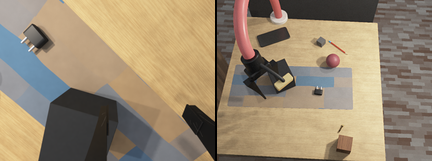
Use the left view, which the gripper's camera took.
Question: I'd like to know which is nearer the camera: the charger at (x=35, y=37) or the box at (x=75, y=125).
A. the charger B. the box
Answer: B

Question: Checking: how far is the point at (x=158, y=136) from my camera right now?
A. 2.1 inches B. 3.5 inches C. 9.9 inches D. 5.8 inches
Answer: C

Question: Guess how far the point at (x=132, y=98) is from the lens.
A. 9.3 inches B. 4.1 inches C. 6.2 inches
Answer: A

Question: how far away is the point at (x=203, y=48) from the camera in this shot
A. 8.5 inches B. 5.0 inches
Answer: A

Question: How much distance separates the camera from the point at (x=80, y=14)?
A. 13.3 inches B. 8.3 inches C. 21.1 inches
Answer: B

